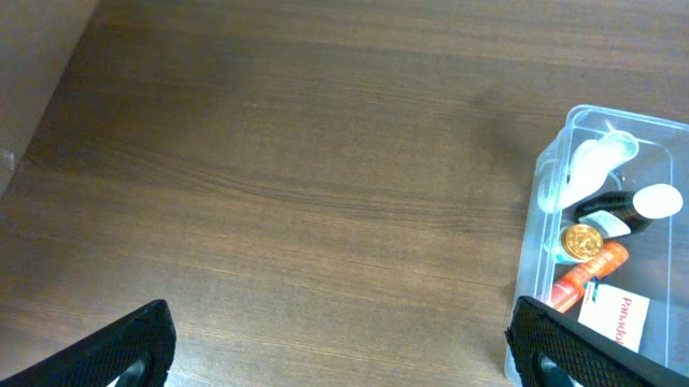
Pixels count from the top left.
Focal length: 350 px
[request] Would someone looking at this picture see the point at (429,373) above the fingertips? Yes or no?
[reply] No.
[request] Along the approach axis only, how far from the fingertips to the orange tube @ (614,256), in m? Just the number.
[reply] 0.251
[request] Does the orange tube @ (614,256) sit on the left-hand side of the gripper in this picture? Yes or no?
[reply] No.
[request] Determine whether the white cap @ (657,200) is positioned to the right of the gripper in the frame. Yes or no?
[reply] Yes.
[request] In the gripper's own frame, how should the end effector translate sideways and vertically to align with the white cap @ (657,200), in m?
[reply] right 0.304 and down 0.082
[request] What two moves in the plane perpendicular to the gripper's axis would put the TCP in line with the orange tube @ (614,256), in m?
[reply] right 0.304 and down 0.164
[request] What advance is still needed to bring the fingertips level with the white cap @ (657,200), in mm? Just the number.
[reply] 231
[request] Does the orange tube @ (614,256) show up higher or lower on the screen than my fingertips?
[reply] Higher.
